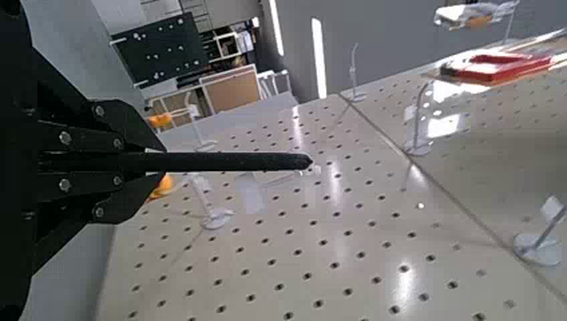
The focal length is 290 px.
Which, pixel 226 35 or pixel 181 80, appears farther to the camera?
pixel 226 35

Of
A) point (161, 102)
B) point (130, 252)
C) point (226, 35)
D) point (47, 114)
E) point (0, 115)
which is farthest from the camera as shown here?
point (226, 35)

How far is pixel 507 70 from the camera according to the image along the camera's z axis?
32.9 cm

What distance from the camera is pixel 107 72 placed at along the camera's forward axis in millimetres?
3468

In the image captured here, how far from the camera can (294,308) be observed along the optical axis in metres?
0.261

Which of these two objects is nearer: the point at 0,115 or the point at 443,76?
the point at 0,115

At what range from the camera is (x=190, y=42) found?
431.5 cm

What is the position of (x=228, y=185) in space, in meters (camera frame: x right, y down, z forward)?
(-0.080, 0.032, 0.409)

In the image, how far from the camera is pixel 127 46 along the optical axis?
3.949 meters

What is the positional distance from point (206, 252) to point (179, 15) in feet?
14.895

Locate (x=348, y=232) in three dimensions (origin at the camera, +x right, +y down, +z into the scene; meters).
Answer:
(0.069, 0.076, 0.315)

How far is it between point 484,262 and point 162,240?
0.345 m

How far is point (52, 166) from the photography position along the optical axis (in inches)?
3.66

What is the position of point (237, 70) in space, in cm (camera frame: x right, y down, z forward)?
(-77.9, -151.8, 474.6)

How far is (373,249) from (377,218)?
0.131ft

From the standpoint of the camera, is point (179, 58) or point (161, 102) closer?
point (179, 58)

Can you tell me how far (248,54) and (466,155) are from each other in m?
7.500

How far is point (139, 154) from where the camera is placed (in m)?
0.116

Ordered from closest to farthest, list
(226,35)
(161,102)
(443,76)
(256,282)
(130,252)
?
(256,282) → (130,252) → (443,76) → (161,102) → (226,35)

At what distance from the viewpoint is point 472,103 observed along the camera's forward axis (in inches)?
18.02

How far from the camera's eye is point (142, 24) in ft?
12.944

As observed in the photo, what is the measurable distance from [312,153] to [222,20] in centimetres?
706.6

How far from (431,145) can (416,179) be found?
7.7 centimetres
